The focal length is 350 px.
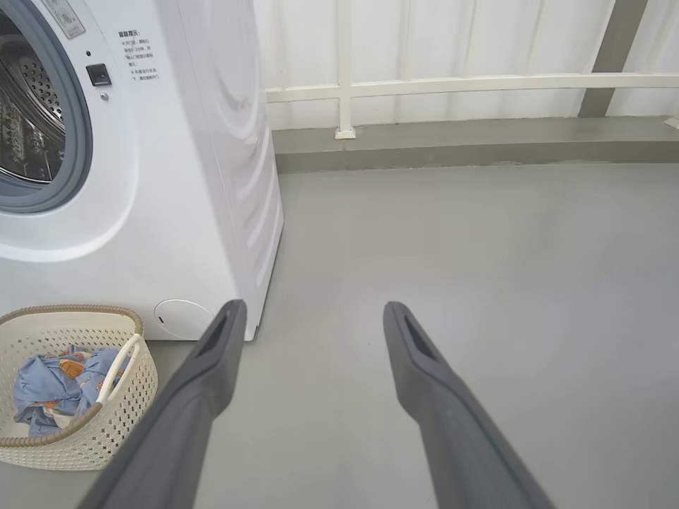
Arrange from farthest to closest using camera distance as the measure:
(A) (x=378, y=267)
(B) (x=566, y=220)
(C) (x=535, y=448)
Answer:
1. (B) (x=566, y=220)
2. (A) (x=378, y=267)
3. (C) (x=535, y=448)

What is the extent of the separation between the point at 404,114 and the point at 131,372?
120.7cm

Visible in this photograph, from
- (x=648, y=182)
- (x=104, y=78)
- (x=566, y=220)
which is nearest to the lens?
(x=104, y=78)

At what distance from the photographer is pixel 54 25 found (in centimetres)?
32.4

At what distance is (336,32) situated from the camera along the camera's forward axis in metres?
1.07

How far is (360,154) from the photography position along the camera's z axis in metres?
1.14

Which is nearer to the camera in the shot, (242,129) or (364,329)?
(242,129)

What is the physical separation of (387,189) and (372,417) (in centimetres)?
69.5

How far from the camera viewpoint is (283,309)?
0.69 m

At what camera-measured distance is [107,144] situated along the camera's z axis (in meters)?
0.40

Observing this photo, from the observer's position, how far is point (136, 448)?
0.192 ft

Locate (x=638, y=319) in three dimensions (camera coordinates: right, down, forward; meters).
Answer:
(0.509, 0.112, 0.639)

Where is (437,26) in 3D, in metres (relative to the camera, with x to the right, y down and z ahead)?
(0.290, -0.678, 1.067)

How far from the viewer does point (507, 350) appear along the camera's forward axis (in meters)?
0.60

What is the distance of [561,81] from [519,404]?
1.00 m

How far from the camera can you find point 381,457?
0.47 meters

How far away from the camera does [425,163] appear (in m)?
1.15

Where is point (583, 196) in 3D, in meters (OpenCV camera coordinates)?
(0.629, -0.149, 0.965)

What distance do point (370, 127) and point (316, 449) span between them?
109.4cm

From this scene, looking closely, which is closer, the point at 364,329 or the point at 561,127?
the point at 364,329

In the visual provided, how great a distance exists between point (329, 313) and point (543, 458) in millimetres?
377

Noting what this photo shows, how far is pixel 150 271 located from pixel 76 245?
118 millimetres

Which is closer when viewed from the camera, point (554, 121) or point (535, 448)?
point (535, 448)
